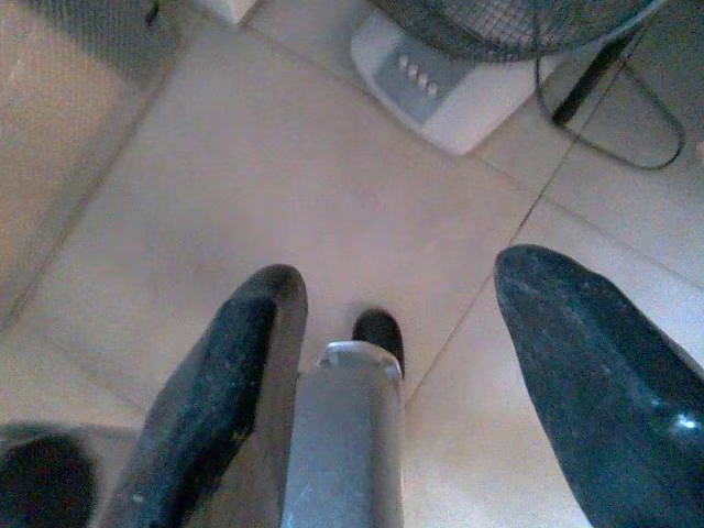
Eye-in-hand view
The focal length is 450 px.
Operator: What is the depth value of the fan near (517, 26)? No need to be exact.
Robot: around 0.41 meters
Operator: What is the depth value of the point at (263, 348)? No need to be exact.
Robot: around 0.06 meters
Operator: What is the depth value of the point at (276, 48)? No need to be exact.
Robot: around 0.66 meters
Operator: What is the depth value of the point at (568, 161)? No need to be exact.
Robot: around 0.59 meters
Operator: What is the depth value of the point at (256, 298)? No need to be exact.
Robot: around 0.07 meters
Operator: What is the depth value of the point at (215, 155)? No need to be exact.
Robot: around 0.66 meters
